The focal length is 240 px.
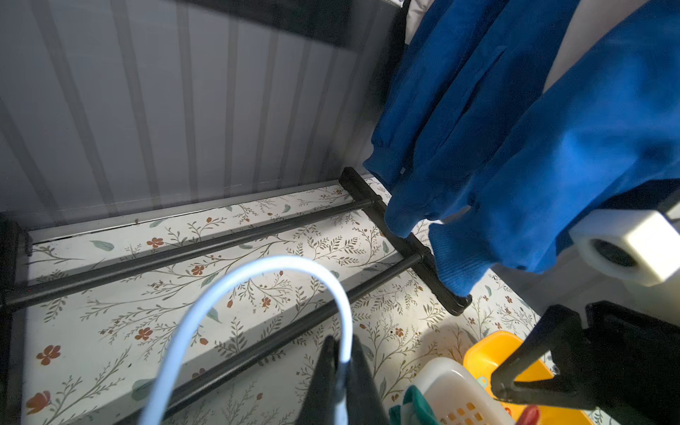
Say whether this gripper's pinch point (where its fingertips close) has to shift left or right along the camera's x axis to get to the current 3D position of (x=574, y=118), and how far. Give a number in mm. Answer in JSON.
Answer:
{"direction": "right", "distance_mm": 145}

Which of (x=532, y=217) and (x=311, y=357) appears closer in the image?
(x=532, y=217)

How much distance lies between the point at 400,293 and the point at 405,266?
0.153ft

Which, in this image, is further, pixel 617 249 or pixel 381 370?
pixel 381 370

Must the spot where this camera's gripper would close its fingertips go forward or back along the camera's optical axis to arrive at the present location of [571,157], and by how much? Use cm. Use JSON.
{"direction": "forward", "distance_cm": 5.4}

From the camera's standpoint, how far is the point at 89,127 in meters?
0.29

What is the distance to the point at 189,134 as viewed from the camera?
363 millimetres

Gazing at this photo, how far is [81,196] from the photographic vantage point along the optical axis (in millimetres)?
334

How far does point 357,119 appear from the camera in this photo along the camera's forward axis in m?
0.56

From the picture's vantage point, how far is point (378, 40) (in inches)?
17.60

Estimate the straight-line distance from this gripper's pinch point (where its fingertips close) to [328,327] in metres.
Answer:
0.28

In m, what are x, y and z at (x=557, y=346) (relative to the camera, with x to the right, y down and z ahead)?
(0.160, 0.092, 0.174)

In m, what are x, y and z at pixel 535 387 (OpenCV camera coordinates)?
(0.147, 0.123, 0.178)

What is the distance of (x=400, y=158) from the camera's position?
13.81 inches

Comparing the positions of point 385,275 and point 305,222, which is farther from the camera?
point 305,222

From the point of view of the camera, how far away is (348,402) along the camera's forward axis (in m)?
0.07

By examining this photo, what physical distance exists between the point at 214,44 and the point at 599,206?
0.42 meters

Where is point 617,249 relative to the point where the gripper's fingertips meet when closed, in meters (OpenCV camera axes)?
(0.164, -0.030, 0.045)

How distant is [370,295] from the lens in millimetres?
414

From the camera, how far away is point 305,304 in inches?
14.37

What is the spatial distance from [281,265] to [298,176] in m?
0.51

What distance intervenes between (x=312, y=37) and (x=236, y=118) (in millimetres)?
172

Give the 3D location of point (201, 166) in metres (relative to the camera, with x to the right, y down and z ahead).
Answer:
(-0.238, -0.073, 0.410)

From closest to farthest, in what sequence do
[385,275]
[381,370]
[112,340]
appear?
[112,340] → [381,370] → [385,275]

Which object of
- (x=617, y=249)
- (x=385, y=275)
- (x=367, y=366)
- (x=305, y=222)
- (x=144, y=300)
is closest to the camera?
(x=367, y=366)

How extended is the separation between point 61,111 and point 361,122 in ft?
1.58

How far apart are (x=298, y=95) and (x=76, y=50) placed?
0.27m
